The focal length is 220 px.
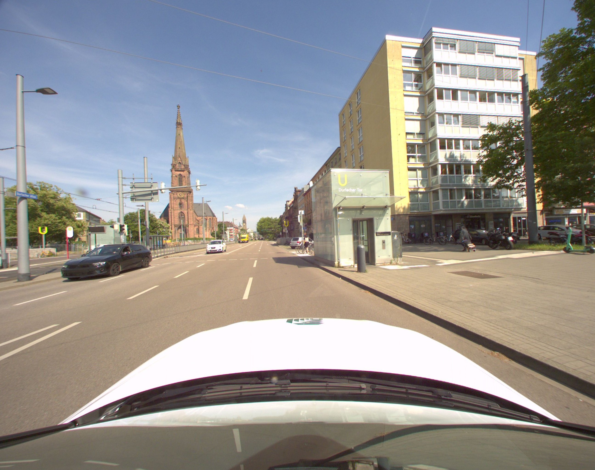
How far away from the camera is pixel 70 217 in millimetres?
77369

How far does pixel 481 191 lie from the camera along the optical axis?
24451 millimetres

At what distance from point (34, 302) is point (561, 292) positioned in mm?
13148

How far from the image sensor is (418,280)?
6.40 metres

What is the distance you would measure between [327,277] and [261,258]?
27.1ft

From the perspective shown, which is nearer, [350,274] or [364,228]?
[350,274]

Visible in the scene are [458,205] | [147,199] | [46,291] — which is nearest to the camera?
[46,291]

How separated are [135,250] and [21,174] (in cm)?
548

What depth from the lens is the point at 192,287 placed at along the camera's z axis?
691cm

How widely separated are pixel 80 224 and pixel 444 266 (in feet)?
332

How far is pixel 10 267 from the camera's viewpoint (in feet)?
61.4

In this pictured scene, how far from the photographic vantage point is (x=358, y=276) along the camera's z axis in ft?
24.0

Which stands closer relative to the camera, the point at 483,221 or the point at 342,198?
the point at 342,198

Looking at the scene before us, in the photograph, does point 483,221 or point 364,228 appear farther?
point 483,221

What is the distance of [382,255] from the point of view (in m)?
10.1

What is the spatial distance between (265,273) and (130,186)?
15070mm

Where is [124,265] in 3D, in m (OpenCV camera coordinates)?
(-8.72, 1.55, 10.96)

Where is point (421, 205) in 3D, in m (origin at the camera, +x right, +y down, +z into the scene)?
(13.49, -3.14, 25.00)

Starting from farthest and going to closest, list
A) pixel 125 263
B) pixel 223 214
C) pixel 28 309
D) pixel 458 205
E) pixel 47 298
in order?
pixel 223 214, pixel 458 205, pixel 125 263, pixel 47 298, pixel 28 309

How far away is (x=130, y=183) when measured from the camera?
56.2 ft

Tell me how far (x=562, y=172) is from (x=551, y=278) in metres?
10.6

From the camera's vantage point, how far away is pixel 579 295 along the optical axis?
465 centimetres

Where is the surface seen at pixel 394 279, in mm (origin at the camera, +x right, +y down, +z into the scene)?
(2772, 1360, 6681)
